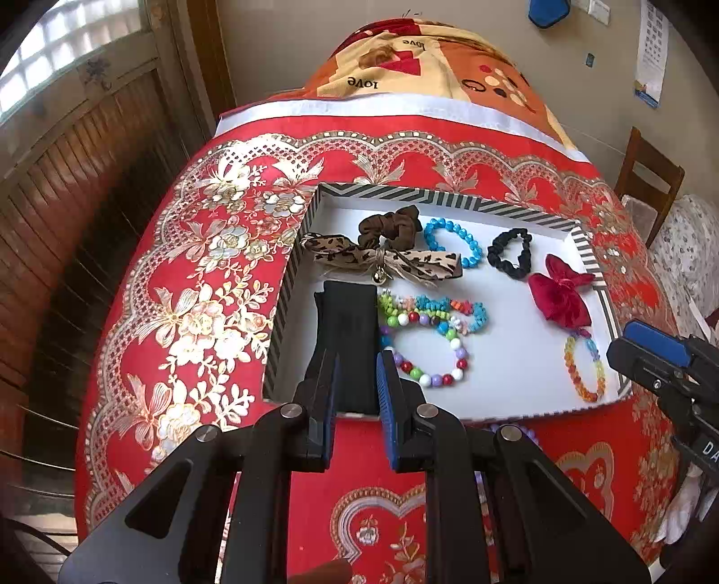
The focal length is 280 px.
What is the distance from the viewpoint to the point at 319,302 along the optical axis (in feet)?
0.721

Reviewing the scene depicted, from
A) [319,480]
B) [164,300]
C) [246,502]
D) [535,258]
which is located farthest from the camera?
[535,258]

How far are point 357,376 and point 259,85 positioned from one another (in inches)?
31.06

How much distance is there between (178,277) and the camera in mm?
264

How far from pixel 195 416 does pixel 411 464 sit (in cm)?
20.3

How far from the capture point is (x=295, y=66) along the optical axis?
52.7 cm

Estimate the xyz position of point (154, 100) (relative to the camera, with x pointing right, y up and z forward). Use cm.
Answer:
(-41.6, 40.2, 35.0)

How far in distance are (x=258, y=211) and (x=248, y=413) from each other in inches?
9.14

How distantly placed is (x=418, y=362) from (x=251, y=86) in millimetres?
800

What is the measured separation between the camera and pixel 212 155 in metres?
0.360

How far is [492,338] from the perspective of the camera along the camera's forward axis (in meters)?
0.225

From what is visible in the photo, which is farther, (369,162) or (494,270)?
(369,162)

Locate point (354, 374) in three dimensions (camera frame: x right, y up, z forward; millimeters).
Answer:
(-1, -53, 177)

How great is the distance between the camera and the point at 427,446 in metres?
0.069

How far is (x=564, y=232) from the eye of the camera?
28.2cm

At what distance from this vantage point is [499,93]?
0.376 meters

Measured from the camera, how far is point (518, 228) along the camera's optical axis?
0.905ft

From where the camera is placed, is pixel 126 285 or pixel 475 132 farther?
pixel 475 132

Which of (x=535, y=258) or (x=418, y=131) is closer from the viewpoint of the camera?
(x=535, y=258)

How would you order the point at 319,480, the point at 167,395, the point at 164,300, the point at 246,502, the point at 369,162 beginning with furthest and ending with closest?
the point at 369,162 > the point at 164,300 > the point at 167,395 > the point at 319,480 > the point at 246,502

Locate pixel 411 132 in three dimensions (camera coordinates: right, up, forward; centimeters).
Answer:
(8.0, 23.4, 34.7)

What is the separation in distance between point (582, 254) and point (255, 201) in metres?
0.419

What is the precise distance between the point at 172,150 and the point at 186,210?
0.311m
